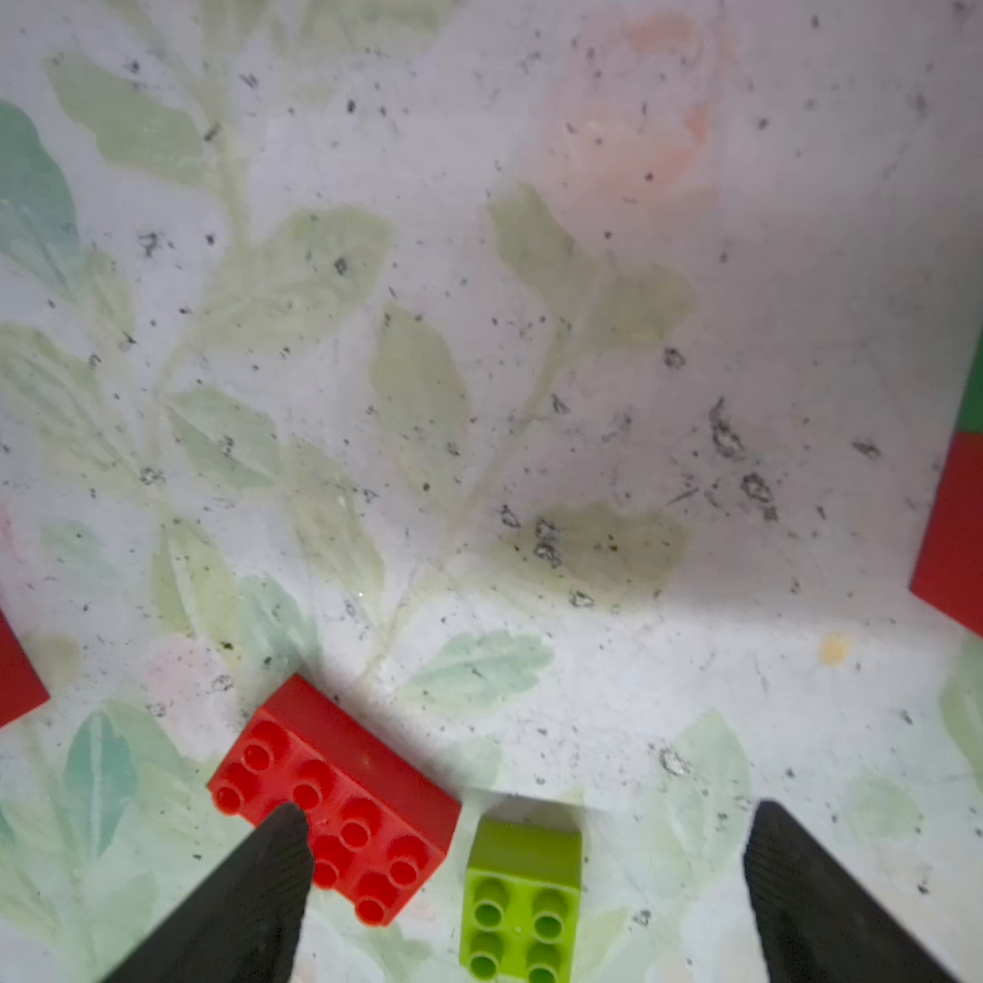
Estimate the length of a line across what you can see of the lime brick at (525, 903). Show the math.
Actual span ≈ 3.1 cm
Opposite edges: (464, 898), (579, 909)
Span in the image = √((579 - 464)² + (909 - 898)²) = 116 px
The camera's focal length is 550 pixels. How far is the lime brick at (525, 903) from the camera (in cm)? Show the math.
Depth = focal length × actual span / span in the image = 550 × 3.1 / 116 = 14.7 cm
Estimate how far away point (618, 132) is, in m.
0.13
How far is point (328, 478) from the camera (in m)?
0.15
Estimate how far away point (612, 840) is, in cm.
16.4
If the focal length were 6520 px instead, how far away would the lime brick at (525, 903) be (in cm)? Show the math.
Depth = focal length × actual span / span in the image = 6520 × 3.1 / 116 = 174.2 cm
